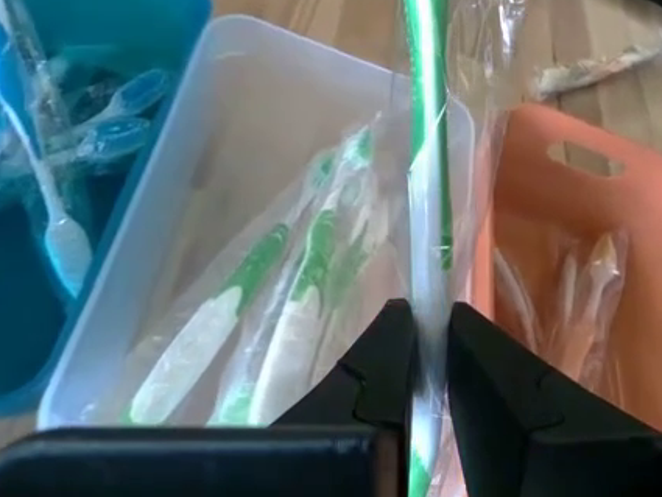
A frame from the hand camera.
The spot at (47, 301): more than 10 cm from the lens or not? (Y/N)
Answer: Y
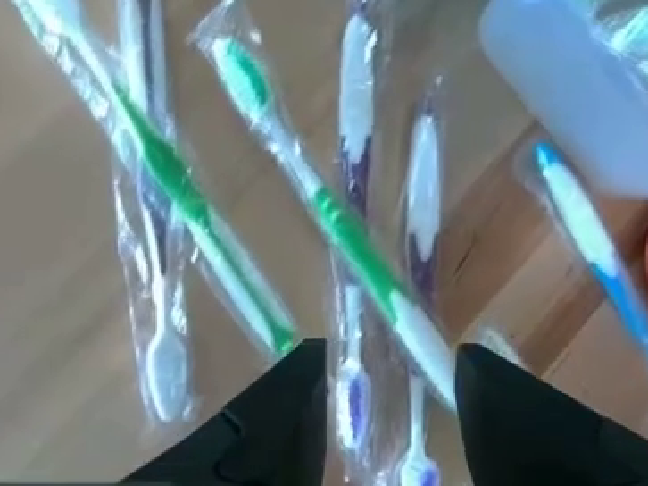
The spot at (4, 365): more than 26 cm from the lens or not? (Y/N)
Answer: N
